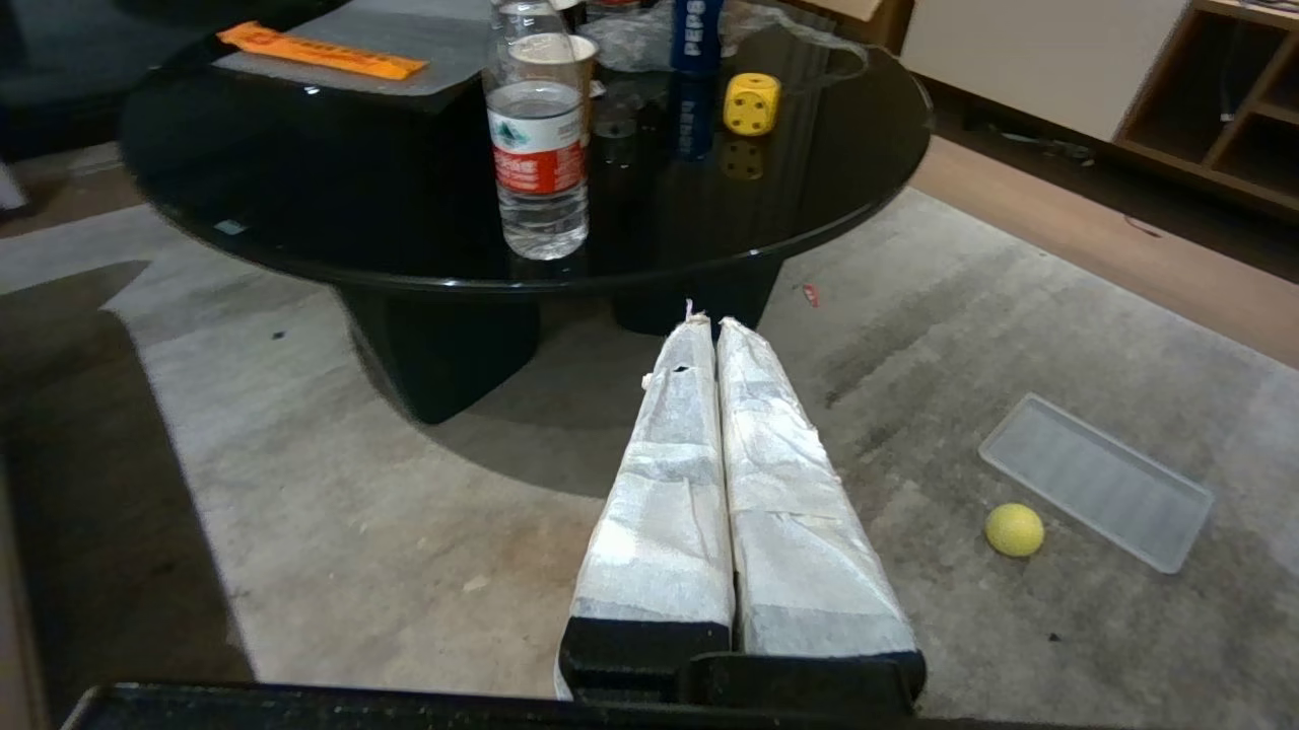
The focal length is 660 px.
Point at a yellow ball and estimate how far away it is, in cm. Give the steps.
Pixel: (1012, 528)
Endpoints: (1014, 504), (1014, 557)
Span in the image = 557 − 504 = 53 px
Physical span ≈ 6.4 cm
Depth = focal length × physical span / span in the image = 660 × 6.4 / 53 = 79.7 cm
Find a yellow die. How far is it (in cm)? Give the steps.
Pixel: (755, 87)
Endpoints: (747, 135), (754, 73)
Span in the image = √((754 − 747)² + (135 − 73)²) = 62 px
Physical span ≈ 6.4 cm
Depth = focal length × physical span / span in the image = 660 × 6.4 / 62 = 68.1 cm
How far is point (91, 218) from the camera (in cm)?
128.5
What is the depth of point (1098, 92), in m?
1.463
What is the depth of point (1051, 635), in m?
0.759
